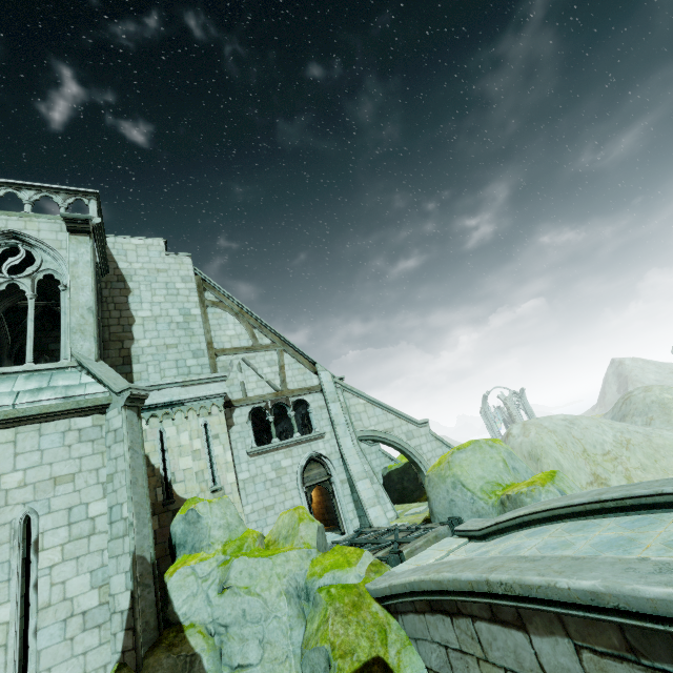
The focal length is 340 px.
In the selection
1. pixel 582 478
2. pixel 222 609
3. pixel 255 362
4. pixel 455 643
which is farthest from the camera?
pixel 582 478

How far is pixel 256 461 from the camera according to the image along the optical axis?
13289mm

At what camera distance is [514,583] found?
3953 millimetres

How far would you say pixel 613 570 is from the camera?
3389mm

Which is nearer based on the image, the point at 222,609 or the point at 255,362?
the point at 222,609

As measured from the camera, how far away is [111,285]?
1334cm

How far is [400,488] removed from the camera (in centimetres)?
1884

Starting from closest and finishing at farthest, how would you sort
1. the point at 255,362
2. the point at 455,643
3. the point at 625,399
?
the point at 455,643, the point at 255,362, the point at 625,399

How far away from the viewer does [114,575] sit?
22.8 ft

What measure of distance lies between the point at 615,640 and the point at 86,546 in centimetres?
892

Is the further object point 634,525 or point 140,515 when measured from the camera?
point 140,515

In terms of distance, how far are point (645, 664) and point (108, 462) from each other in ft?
30.9

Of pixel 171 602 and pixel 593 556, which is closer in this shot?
pixel 593 556

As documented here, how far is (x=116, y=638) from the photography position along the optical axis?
658cm

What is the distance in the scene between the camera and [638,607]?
295 centimetres

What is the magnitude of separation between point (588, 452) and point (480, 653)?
40.9 meters

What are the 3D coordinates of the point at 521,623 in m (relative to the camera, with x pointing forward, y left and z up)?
(4.11, -2.25, -3.50)

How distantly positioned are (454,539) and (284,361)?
990 cm

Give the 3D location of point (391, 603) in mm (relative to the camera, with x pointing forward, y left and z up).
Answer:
(6168, -1012, -4886)

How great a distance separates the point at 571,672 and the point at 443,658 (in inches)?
92.7

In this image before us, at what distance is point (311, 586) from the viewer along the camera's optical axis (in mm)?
7137

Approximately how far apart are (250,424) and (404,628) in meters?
9.21

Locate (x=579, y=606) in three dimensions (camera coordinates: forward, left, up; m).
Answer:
(3.43, -2.48, -2.75)
